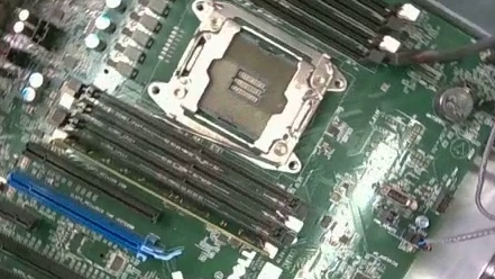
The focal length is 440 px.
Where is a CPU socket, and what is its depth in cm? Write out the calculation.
Position in the image: (248, 87)
Endpoints: (185, 53), (310, 119)
Size in pixels = √((310 − 185)² + (119 − 53)²) = 141 px
Real size ≈ 8.4 cm
Depth = focal length × real size / size in pixels = 440 × 8.4 / 141 = 26.2 cm
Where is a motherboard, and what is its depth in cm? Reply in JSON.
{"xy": [198, 124], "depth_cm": 26.9}
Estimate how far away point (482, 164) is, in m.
0.25
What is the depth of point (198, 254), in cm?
27.8
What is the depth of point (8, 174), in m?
0.27
